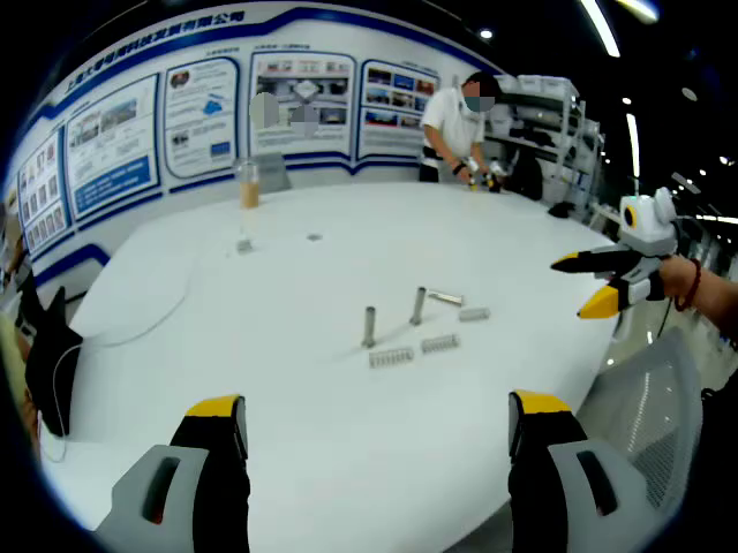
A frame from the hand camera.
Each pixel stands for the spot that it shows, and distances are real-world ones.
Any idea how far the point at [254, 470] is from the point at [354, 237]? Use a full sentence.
A straight line from the point at [254, 470] to the point at [354, 237] would be 0.51 metres long.

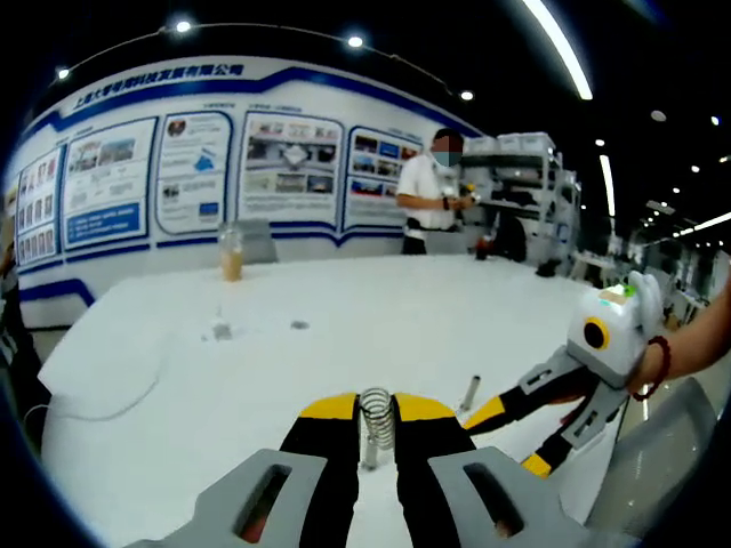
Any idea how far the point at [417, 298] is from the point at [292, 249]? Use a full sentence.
A straight line from the point at [417, 298] to the point at [292, 249] would be 1.70 metres long.

